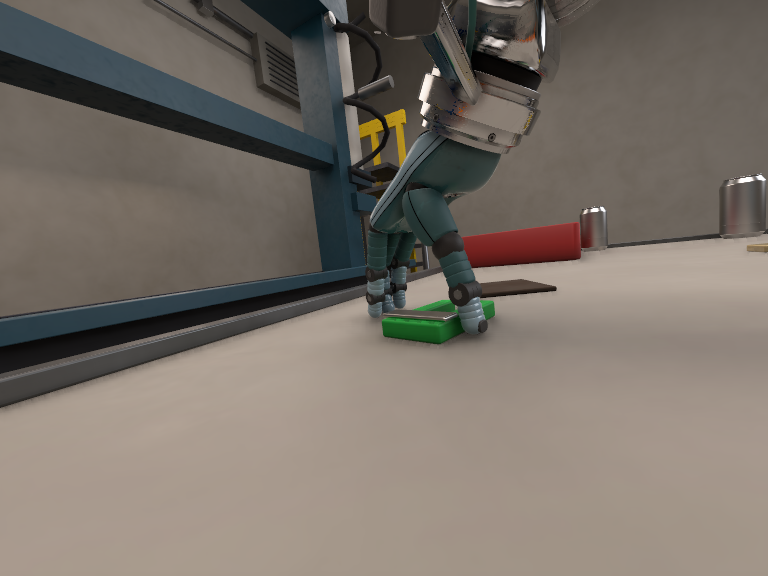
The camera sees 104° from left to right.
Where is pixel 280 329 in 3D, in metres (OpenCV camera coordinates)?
(-0.089, 0.036, 0.256)

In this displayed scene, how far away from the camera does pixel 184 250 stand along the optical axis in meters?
3.01

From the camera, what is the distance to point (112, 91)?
985 millimetres

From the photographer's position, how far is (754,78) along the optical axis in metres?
3.08

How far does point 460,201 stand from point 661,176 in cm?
236.6

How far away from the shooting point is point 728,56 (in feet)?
10.31

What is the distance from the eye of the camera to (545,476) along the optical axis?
65mm

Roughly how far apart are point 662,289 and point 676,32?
511.8 centimetres

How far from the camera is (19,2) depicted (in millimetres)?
2130

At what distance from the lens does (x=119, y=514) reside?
6.8 cm

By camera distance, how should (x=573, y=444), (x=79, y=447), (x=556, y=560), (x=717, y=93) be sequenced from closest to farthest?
(x=556, y=560)
(x=573, y=444)
(x=79, y=447)
(x=717, y=93)

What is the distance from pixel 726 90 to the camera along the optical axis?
3182 millimetres

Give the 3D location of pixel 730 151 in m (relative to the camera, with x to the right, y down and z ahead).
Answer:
(3.737, -1.472, 3.230)

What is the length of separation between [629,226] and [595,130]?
127.4 centimetres

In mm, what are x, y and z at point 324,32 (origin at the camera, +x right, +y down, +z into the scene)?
(-374, -1607, 1883)

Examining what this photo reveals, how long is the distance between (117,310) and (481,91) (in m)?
0.74

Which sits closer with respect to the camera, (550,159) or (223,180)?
(223,180)

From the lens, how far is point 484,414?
9.2 cm

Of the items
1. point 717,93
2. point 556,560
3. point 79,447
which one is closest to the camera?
point 556,560

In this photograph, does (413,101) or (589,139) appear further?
(413,101)

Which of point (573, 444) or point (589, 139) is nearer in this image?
point (573, 444)

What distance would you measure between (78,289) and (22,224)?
21.02 inches

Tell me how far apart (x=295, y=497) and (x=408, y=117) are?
5.59 meters
